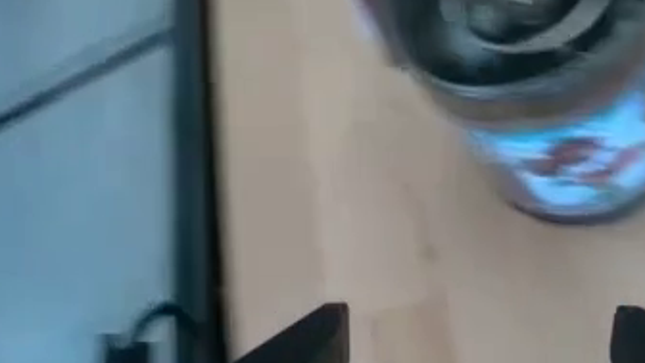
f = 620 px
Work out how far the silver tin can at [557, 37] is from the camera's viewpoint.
Approx. 5.8 inches.

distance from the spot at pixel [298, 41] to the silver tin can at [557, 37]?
Approx. 7.4 inches.

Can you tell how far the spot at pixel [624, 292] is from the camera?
Approx. 7.4 inches.

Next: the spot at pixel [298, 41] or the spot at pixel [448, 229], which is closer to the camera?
The spot at pixel [448, 229].

